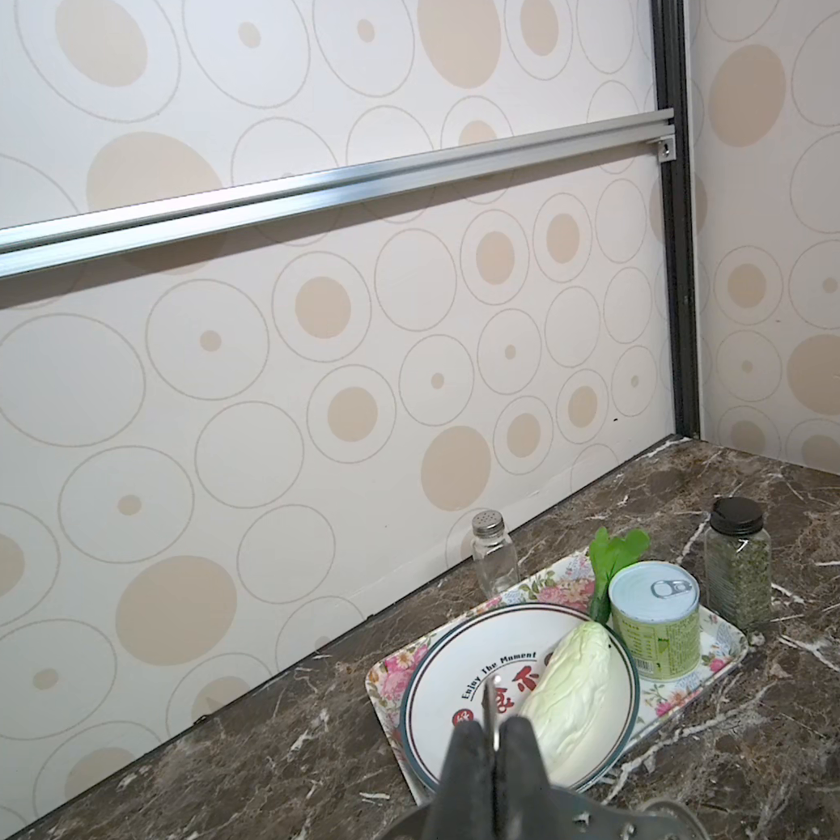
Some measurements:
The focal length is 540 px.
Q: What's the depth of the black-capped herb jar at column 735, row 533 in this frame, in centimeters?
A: 46.1 cm
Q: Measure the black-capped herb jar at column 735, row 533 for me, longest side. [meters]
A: 0.113 m
